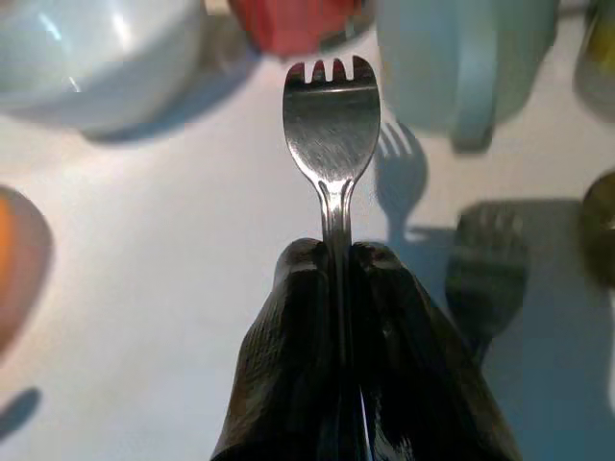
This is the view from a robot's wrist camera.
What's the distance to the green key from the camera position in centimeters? Green key not visible.
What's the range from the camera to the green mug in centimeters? Roughly 13.3 centimeters.
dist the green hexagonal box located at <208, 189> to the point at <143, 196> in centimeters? Not in frame.
